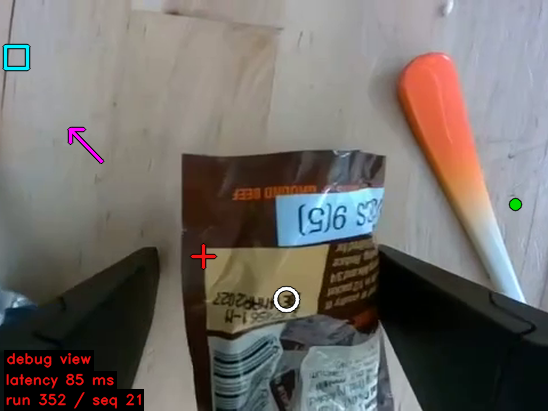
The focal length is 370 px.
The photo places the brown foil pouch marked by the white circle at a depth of 7.2 cm.
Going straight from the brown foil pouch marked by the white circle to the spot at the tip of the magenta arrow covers 7.8 cm.
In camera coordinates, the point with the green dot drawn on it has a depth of 11.3 cm.
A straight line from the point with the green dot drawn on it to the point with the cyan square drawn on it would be 14.9 cm long.
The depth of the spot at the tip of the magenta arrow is 10.1 cm.
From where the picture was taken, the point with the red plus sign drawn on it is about 6.8 cm away.
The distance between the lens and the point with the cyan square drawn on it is 9.8 cm.
